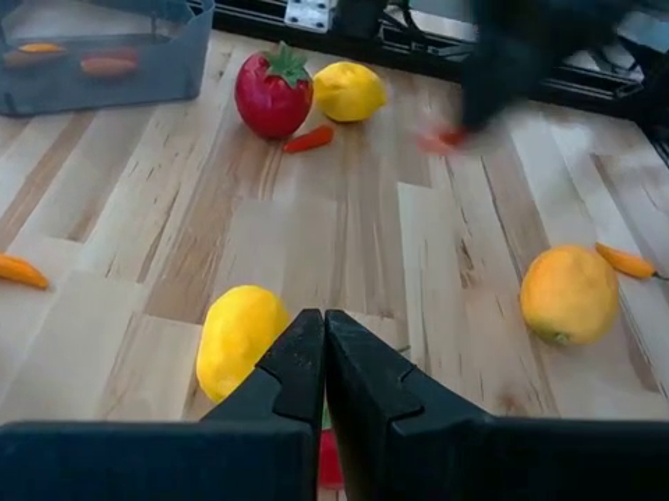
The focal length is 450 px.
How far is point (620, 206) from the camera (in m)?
0.426
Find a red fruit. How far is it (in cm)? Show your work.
Location: (275, 91)
Opposite edges: (261, 53), (286, 135)
Span in pixels = √((286 - 261)² + (135 - 53)²) = 86 px
Actual span ≈ 6.7 cm
Depth = focal length · actual span / span in pixels = 450 · 6.7 / 86 = 35.1 cm
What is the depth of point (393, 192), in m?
0.384
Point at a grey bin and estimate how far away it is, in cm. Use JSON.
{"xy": [102, 28], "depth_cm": 46.5}
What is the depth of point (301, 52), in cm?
51.2
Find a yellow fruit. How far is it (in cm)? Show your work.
Location: (247, 319)
Opposite edges: (198, 380), (268, 291)
Span in pixels = √((268 - 198)² + (380 - 291)²) = 113 px
Actual span ≈ 5.9 cm
Depth = focal length · actual span / span in pixels = 450 · 5.9 / 113 = 23.5 cm
